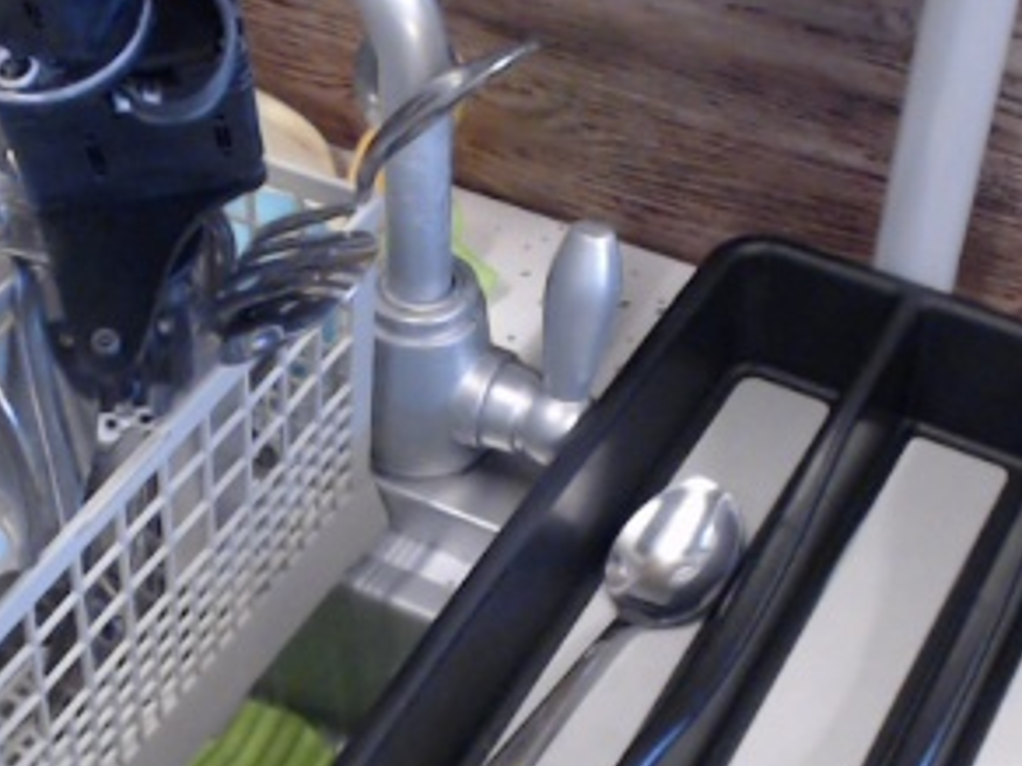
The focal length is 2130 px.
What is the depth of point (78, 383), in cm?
44.7
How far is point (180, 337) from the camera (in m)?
0.433
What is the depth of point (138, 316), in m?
0.406
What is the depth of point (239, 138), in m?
0.404
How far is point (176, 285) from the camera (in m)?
0.427
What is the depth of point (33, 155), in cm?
39.9
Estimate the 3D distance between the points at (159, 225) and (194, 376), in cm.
5.4
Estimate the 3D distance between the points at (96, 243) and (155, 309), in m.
0.019
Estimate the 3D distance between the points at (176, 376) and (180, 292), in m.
0.044
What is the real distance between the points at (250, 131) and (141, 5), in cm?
3.4
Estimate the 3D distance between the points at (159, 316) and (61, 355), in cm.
2.4
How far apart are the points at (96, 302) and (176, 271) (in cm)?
2.7
